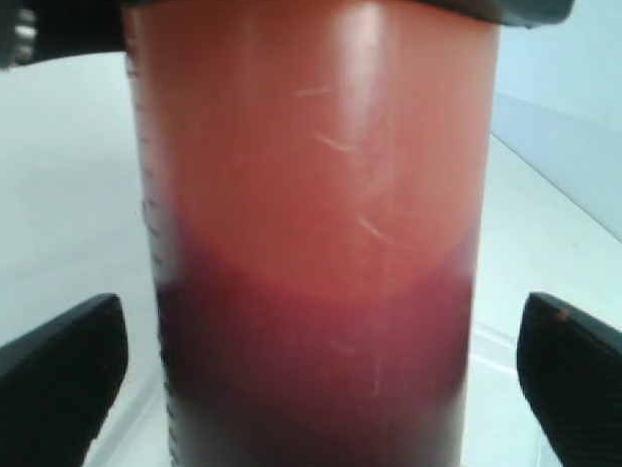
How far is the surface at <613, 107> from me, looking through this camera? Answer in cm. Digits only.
32
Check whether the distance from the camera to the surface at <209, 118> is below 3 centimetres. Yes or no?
No
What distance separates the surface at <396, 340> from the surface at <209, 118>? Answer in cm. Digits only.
4
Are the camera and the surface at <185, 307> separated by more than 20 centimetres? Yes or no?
No
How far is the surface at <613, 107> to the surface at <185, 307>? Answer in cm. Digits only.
33
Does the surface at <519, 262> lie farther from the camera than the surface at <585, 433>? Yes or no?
Yes
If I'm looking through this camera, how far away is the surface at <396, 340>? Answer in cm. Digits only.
8
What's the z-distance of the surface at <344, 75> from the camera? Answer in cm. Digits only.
6
